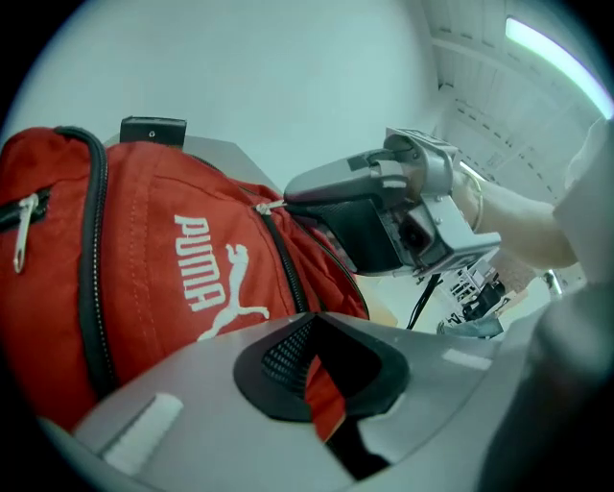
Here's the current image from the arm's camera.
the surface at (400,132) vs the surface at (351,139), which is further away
The surface at (351,139).
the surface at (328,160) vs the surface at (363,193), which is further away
The surface at (328,160).
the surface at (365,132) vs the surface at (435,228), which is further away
The surface at (365,132).
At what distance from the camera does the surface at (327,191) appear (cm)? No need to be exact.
Approx. 11 centimetres.
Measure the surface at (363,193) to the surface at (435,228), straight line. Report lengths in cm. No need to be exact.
Approx. 6 centimetres.
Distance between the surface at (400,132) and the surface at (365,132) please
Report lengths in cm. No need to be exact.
Approx. 146 centimetres.
